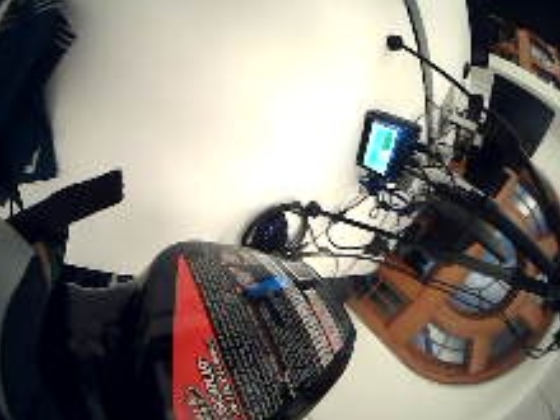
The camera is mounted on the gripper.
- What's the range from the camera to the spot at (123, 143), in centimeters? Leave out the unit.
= 16.0
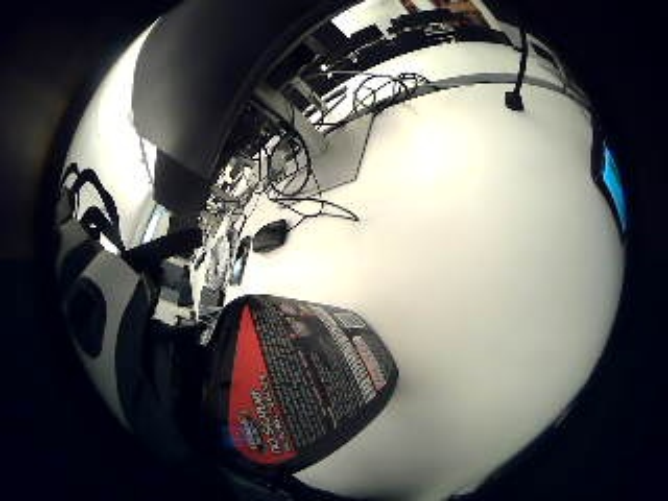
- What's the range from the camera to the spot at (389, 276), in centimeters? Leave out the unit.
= 15.3
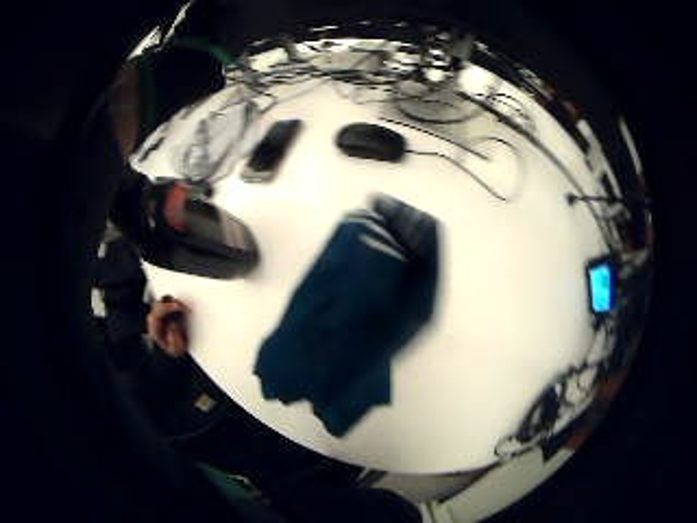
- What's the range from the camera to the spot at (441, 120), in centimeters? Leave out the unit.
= 22.9
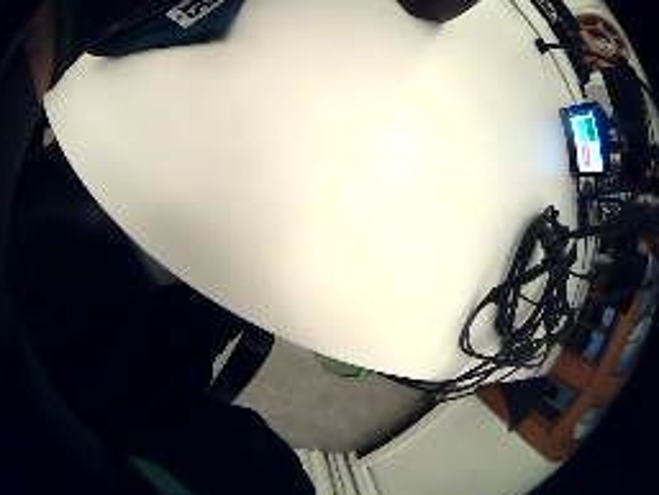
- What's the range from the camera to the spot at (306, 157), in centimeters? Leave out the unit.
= 10.0
